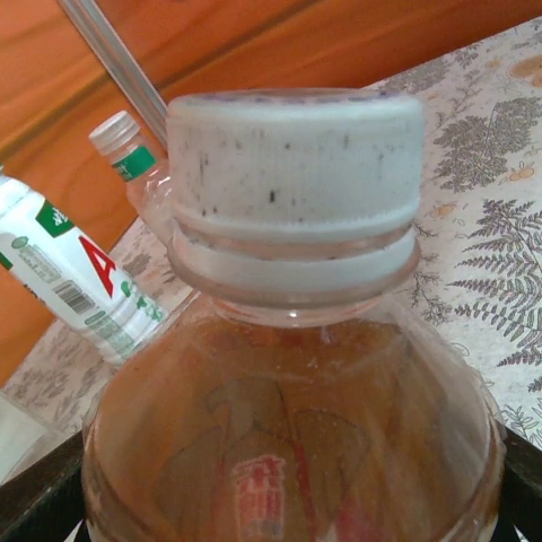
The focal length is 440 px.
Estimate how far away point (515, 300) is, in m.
0.240
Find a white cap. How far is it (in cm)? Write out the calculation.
Pixel: (120, 127)
Edges: (95, 147), (133, 118)
Span in pixels = √((133 - 95)² + (147 - 118)²) = 48 px
True span ≈ 4.0 cm
Distance from the camera = focal length × true span / span in pixels = 440 × 4.0 / 48 = 36.7 cm
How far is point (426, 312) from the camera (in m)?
0.266
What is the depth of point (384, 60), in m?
0.611
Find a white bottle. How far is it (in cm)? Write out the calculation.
Pixel: (27, 234)
Edges: (18, 279), (72, 222)
Span in pixels = √((72 - 18)² + (279 - 222)²) = 79 px
True span ≈ 5.5 cm
Distance from the camera = focal length × true span / span in pixels = 440 × 5.5 / 79 = 30.6 cm
